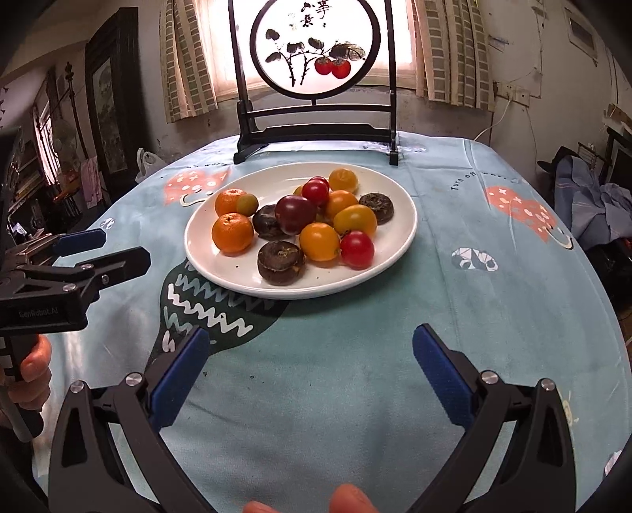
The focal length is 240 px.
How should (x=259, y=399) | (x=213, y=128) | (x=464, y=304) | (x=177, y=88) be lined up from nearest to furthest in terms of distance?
1. (x=259, y=399)
2. (x=464, y=304)
3. (x=177, y=88)
4. (x=213, y=128)

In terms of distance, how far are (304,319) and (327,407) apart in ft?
0.24

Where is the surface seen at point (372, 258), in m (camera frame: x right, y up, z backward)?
(0.052, 0.000, -0.207)

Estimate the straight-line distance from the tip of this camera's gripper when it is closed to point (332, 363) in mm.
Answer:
47

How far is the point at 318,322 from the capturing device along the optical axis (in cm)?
18.3

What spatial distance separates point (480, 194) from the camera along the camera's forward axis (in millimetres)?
296

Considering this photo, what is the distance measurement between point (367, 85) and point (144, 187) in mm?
962

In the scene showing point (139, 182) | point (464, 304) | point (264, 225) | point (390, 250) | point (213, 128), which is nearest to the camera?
point (464, 304)

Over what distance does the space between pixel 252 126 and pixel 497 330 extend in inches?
24.59

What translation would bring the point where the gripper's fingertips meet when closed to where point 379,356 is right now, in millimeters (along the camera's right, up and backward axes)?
(45, -32, -27)

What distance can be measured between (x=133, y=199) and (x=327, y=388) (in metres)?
0.53

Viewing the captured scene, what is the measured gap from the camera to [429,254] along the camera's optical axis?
22.2 centimetres

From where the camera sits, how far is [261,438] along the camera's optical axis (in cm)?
11.8

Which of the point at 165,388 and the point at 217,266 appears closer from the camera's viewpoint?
the point at 165,388

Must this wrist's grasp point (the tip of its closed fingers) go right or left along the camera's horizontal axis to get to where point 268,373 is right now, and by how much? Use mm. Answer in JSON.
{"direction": "left", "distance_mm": 32}

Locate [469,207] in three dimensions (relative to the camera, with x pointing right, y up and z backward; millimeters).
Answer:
(209, 68, -272)

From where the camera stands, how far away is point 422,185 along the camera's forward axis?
0.33m

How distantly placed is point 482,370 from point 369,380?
0.08 metres

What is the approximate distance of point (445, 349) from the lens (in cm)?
8.3

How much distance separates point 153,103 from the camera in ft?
3.62

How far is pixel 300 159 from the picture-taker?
45.1 cm

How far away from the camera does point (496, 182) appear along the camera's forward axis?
12.78 inches

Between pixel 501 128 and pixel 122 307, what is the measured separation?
136.8 centimetres

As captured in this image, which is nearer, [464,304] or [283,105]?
[464,304]

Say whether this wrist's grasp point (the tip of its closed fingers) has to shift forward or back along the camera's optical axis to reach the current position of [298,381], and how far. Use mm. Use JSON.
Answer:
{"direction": "forward", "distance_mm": 19}

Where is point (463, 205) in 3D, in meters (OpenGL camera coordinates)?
(0.203, 0.071, -0.278)
